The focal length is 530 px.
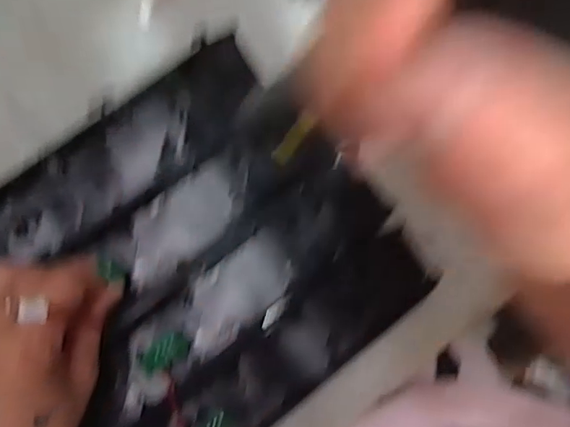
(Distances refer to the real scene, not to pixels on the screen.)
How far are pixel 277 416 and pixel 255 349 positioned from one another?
0.142 ft

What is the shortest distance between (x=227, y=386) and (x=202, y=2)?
24.9 centimetres

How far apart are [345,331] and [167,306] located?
113 mm

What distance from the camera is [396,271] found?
329mm

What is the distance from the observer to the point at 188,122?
342 mm

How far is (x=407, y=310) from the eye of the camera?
1.090ft

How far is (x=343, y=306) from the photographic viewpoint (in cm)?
32.9

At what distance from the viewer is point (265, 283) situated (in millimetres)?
333

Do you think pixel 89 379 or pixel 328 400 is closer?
pixel 89 379

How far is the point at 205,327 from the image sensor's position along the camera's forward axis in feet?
1.068

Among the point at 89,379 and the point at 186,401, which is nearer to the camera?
the point at 89,379

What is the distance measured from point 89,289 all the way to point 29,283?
0.030 meters

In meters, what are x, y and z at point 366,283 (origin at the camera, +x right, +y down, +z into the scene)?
(0.051, 0.045, 0.328)

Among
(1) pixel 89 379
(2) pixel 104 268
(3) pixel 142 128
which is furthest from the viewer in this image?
(3) pixel 142 128

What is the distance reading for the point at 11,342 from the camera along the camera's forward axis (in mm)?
232

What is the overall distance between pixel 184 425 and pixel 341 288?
0.128m

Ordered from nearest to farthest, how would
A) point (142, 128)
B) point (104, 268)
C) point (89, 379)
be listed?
1. point (89, 379)
2. point (104, 268)
3. point (142, 128)

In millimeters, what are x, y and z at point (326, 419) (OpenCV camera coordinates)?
(26, 131, 324)

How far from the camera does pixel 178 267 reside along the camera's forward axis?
12.84 inches

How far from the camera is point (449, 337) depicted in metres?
0.346

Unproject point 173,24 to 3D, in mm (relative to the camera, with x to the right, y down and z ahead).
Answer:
(-72, -121, 350)

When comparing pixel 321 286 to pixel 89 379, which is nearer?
pixel 89 379
